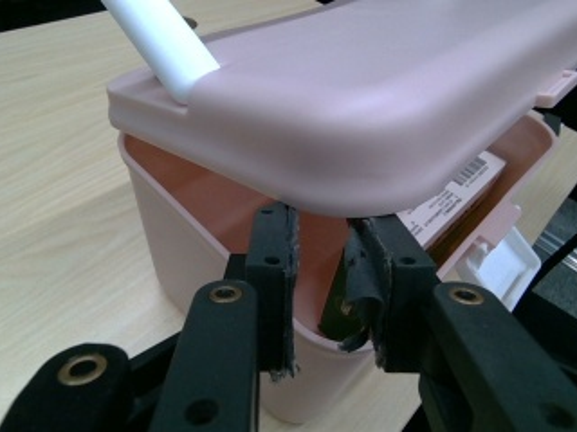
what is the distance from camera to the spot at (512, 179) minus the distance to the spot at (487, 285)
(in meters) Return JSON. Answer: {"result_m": 0.075}
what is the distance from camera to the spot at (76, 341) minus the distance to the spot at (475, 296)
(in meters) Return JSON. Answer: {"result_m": 0.172}
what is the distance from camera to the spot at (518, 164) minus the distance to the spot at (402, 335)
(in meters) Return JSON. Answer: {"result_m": 0.177}
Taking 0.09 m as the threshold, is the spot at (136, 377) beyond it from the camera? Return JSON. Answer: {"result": false}
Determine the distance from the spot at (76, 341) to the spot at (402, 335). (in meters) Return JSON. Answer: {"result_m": 0.234}
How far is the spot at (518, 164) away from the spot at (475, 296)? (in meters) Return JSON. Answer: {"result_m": 0.223}
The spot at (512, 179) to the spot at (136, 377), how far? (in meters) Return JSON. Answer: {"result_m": 0.258}
